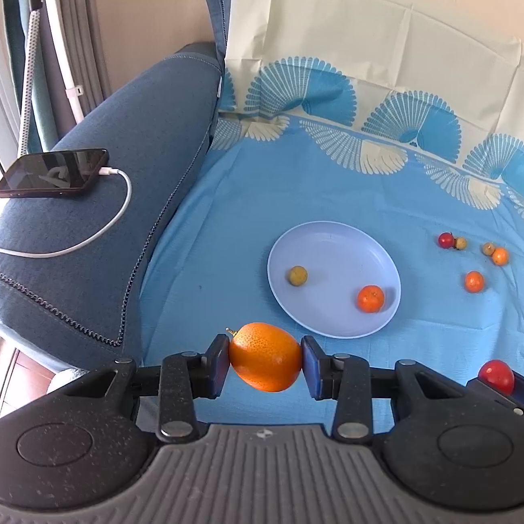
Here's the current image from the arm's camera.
> If the two objects were actually the same size, which would look smaller in the image, the phone at [54, 173] or the orange fruit at [265, 355]?
the phone
> To grab the pale blue plate at [341, 259], should the gripper move toward the right or left side of the image?
right
> Cutting a taut straight cable from the camera to each object, which object, the phone at [54, 173] or the orange fruit at [265, 355], gets the longer cable?
the phone
> Which side of the frame should the arm head for if it wants to touch the pale blue plate at [341, 259]: left or right?
right
> If the aim is to nudge the orange fruit at [265, 355] so it ends up nearer the phone at [54, 173], should the gripper contact the orange fruit at [265, 355] on its left or right side from the camera's perspective?
right
